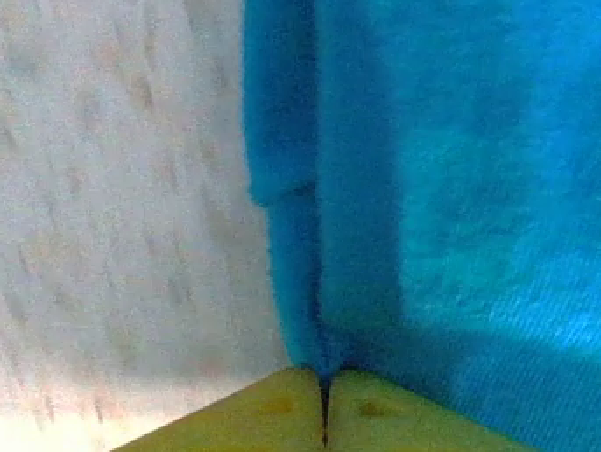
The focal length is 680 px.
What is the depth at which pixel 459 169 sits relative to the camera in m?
0.097

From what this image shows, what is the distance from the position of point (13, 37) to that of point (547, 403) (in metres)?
0.094

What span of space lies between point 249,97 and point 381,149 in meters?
0.020

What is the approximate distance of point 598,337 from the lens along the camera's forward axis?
0.325 feet

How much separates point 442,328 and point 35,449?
0.213 ft

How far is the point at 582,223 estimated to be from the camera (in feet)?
0.321

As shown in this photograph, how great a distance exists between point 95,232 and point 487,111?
0.060 metres

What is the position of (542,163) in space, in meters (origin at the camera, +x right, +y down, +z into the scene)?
(0.035, -0.009, 0.097)

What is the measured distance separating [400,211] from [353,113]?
1.6 centimetres

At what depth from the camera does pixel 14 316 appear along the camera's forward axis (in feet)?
0.345

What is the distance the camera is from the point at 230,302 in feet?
0.342

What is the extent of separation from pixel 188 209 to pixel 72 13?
1.30 inches

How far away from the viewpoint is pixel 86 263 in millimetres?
103

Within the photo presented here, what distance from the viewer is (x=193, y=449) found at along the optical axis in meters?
0.073

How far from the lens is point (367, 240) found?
98 mm

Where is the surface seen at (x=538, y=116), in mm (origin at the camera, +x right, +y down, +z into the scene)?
(34, -16, 96)

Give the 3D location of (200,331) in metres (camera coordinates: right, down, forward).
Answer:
(-0.015, 0.016, 0.105)

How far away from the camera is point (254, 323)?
10.5cm
